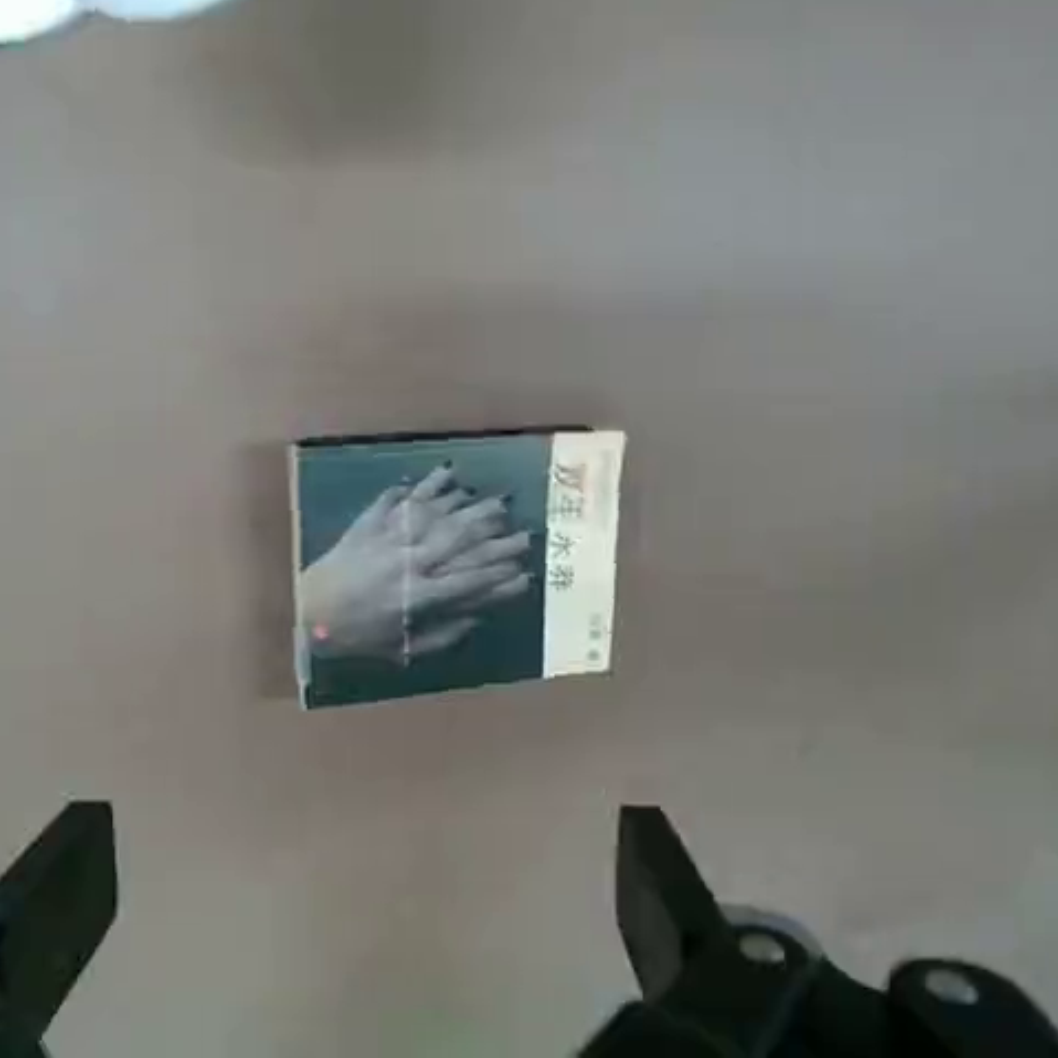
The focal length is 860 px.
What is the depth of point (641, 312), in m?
0.54
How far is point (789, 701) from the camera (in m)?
0.64
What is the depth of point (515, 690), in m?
0.59
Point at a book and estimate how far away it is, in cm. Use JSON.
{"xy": [453, 551], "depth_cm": 52.6}
